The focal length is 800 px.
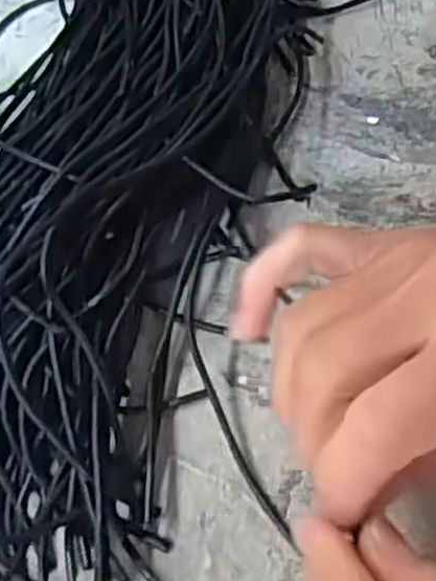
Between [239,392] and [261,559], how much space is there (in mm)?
53

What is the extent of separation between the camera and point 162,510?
0.883ft

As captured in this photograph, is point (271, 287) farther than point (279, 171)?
No

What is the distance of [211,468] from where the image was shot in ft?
0.898

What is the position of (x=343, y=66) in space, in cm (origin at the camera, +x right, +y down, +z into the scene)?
(5.6, -10.0, 34.5)

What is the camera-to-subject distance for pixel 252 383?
11.19 inches

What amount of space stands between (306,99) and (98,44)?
0.092 meters

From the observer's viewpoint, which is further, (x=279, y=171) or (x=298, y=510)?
(x=279, y=171)

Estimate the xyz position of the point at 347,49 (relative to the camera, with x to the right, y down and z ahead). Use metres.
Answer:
(0.059, -0.109, 0.350)

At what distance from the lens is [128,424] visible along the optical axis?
281 mm

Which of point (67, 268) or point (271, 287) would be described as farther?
point (67, 268)

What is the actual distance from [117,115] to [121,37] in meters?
0.047

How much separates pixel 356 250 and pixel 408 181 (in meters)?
0.085

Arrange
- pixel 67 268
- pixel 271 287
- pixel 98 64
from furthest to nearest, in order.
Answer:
1. pixel 98 64
2. pixel 67 268
3. pixel 271 287

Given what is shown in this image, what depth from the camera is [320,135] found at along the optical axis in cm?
32.9

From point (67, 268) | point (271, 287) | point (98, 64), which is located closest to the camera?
point (271, 287)

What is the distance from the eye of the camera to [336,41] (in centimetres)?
35.2

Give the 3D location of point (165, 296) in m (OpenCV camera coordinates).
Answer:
(-0.019, 0.001, 0.305)

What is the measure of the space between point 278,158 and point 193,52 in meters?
0.056

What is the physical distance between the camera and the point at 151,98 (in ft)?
0.996

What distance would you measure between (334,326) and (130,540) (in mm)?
100

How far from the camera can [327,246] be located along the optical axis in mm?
241

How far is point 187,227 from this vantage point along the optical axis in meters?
0.312
